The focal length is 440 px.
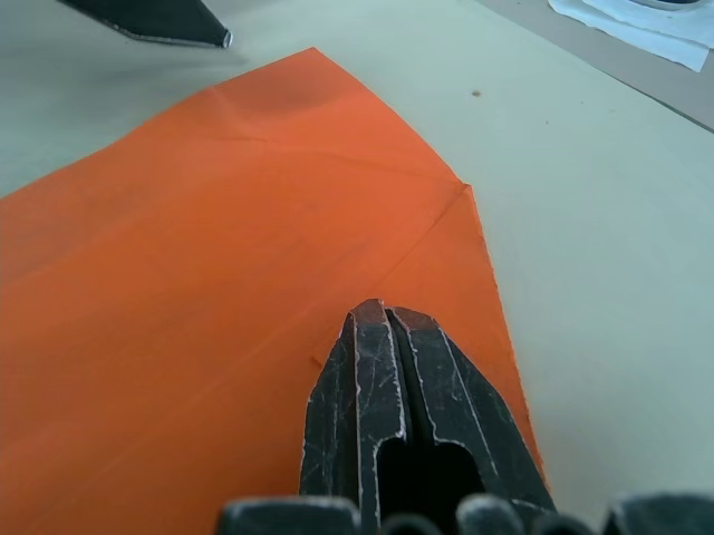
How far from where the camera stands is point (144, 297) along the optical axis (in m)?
0.107

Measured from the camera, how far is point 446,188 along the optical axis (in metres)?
0.137

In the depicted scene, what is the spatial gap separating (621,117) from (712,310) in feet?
0.282

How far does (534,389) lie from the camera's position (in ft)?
0.344

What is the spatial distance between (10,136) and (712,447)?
212 millimetres

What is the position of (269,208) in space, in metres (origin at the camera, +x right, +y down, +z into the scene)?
(-0.025, -0.016, 0.126)

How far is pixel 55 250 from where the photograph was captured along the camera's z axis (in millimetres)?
114

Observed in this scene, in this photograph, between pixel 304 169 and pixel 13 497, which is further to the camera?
pixel 304 169

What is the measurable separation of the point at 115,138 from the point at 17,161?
2.8 centimetres

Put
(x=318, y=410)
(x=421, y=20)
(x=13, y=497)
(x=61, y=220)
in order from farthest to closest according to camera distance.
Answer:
(x=421, y=20)
(x=61, y=220)
(x=13, y=497)
(x=318, y=410)

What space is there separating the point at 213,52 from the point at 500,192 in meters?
0.119

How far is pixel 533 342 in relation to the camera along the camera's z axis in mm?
113

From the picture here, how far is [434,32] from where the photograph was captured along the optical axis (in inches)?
7.47

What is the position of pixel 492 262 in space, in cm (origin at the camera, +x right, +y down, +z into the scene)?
(3.9, -0.1, 12.6)

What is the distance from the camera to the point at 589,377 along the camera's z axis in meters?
0.108

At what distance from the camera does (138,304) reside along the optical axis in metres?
0.106

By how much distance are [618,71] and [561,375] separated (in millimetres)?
152

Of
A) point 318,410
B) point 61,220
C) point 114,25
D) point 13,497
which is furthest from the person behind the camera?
point 114,25

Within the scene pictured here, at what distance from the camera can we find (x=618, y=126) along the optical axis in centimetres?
16.8

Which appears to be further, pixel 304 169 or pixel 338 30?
pixel 338 30

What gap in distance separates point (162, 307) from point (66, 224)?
0.041 m

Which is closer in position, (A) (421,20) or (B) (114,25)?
(B) (114,25)

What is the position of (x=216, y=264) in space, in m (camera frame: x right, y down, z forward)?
(-0.036, 0.000, 0.113)
